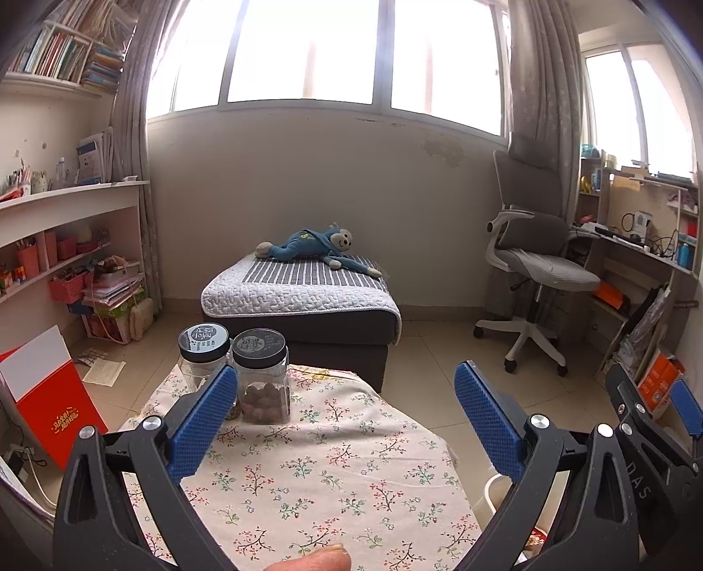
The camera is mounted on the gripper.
camera depth of the dark ottoman @ <303, 303>:
709 mm
the bin @ <497, 488> distance from viewpoint:
338 mm
how much farther the blue plush monkey @ <317, 246> is than the floral tablecloth @ <325, 461>:
613 mm
point <157, 191> or point <256, 488> farther away:
point <157, 191>
